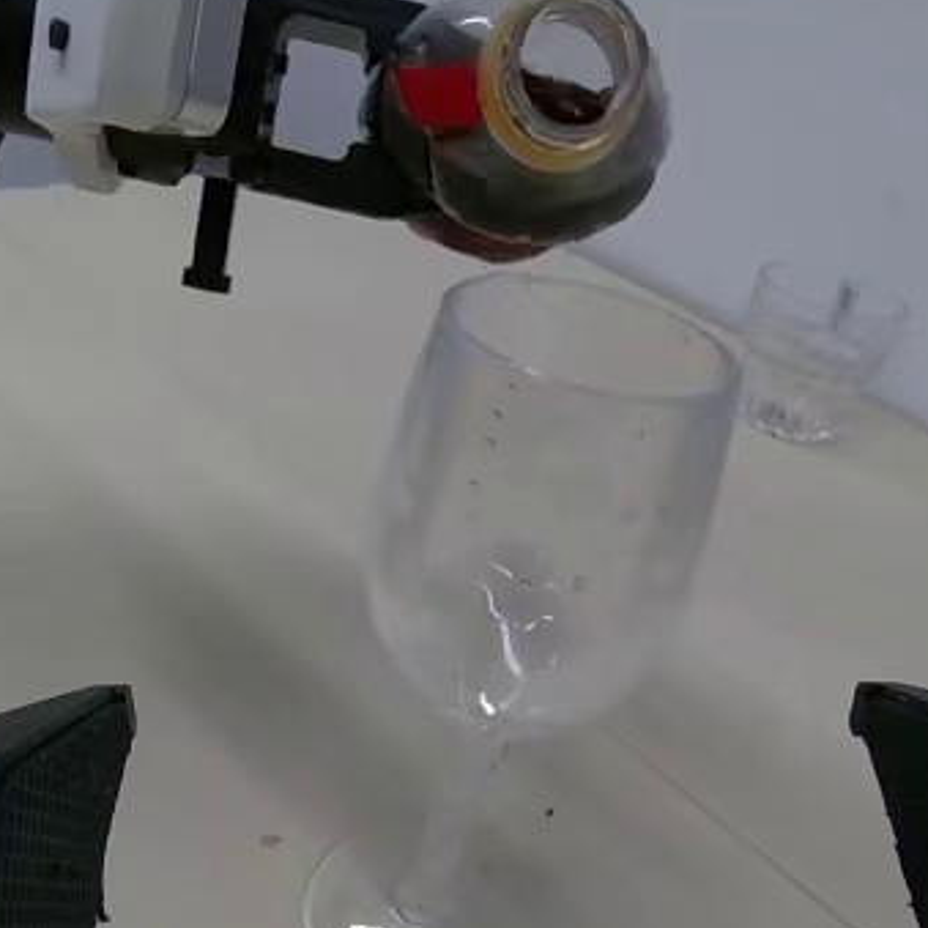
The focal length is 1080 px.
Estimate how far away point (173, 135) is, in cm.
24.6
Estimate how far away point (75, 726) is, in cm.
8.9
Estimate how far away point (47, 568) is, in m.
0.391
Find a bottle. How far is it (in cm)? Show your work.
Location: (529, 151)
Endpoints: (397, 160), (659, 70)
Apparent size = √((659 − 397)² + (160 − 70)²) = 277 px
Actual size ≈ 5.7 cm
Distance from the camera = focal length × actual size / apparent size = 1080 × 5.7 / 277 = 22.2 cm
